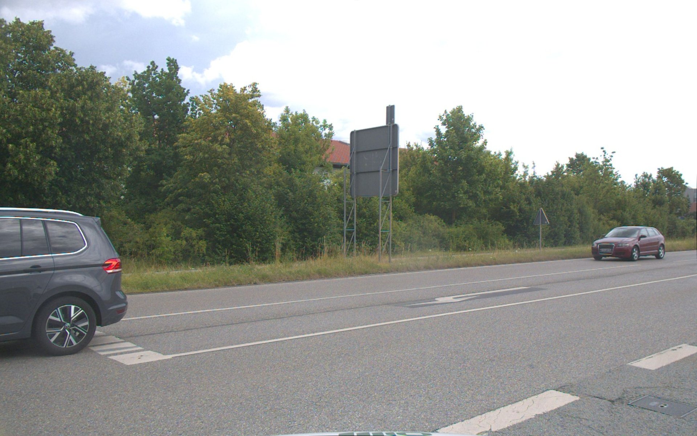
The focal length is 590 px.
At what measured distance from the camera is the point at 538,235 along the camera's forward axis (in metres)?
37.5

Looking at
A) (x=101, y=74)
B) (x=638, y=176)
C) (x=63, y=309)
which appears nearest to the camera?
(x=63, y=309)

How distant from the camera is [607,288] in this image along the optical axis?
13664mm

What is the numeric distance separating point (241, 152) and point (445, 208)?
47.1 ft

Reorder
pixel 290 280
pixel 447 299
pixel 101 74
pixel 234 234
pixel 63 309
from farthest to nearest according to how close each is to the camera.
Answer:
pixel 234 234 > pixel 101 74 > pixel 290 280 > pixel 447 299 > pixel 63 309

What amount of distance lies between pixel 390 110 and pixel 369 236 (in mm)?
9105

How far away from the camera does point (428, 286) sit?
49.1ft

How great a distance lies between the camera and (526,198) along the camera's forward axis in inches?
1519

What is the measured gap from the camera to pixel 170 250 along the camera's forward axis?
2236 centimetres

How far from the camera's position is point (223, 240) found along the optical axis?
915 inches

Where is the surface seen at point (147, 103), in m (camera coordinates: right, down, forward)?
(-10.42, -5.34, 29.61)

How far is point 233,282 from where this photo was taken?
50.4 ft

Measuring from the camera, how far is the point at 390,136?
20738 millimetres

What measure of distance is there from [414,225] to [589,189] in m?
21.1

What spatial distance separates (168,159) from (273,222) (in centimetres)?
831

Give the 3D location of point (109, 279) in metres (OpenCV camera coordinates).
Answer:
(-2.97, 0.75, 7.10)

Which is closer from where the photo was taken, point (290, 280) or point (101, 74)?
point (290, 280)

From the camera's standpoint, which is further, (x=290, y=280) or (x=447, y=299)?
(x=290, y=280)

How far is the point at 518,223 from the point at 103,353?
33.4 meters

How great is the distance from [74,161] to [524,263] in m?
17.0

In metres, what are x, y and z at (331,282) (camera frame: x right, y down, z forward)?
(-0.61, 1.79, 16.12)

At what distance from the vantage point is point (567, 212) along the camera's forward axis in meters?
41.0

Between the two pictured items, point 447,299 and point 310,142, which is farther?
point 310,142
